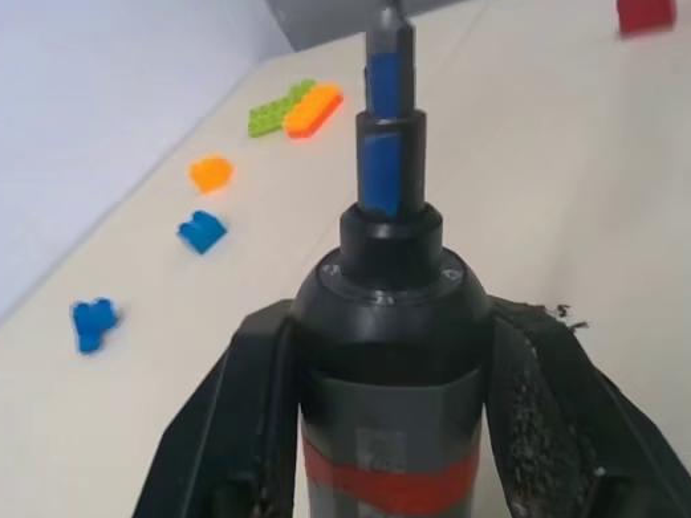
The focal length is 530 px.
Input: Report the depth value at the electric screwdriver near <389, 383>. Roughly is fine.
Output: Approximately 0.08 m.
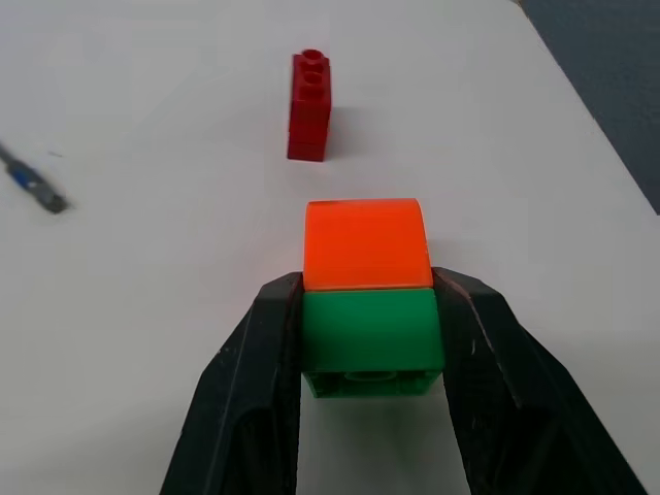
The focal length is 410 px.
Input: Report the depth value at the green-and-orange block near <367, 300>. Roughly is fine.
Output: Approximately 0.09 m.
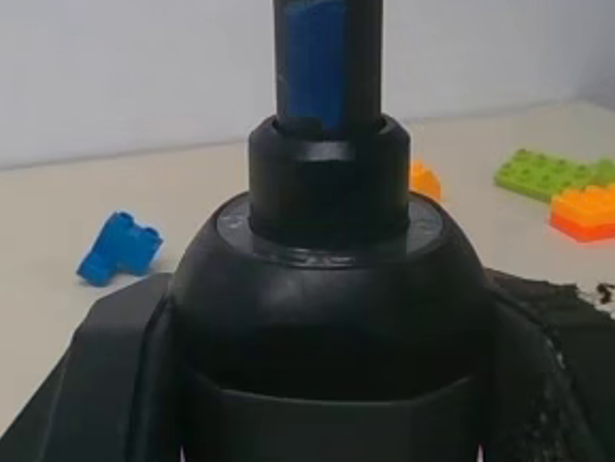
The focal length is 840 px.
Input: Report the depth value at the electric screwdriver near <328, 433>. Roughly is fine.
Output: Approximately 0.08 m.
